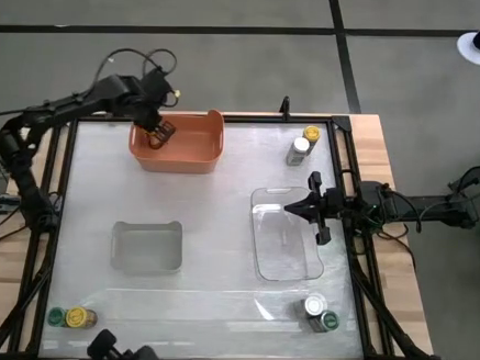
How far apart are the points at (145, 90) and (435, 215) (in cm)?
80.7
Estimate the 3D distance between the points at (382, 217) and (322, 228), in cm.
15.0
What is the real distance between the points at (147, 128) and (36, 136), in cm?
32.4
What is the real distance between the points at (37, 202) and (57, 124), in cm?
27.3
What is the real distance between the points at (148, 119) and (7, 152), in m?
0.35
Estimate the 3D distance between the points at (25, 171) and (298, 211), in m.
0.64
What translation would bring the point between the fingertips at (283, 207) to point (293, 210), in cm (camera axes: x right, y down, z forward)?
2.2, 0.4, -1.2
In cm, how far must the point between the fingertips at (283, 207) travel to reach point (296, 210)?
3.0
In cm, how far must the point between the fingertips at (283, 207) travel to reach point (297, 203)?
3.4
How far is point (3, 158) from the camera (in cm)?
69.1
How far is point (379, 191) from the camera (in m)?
0.79
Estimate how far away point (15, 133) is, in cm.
72.2
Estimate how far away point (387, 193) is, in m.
0.78
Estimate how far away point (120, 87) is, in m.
0.76
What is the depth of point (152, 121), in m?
0.93
